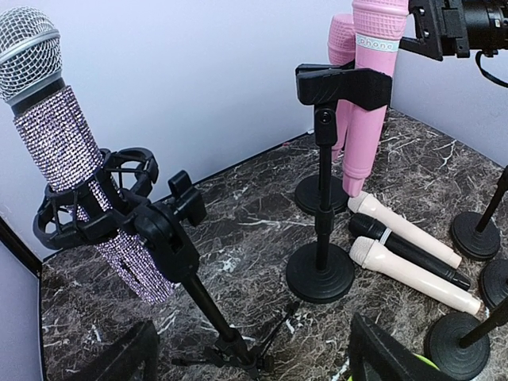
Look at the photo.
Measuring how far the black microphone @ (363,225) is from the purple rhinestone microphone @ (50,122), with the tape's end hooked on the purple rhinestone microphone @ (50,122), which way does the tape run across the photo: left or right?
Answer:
right
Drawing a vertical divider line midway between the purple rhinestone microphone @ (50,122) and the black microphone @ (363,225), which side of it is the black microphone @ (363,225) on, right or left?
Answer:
right
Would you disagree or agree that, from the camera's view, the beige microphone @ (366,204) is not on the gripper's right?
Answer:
disagree
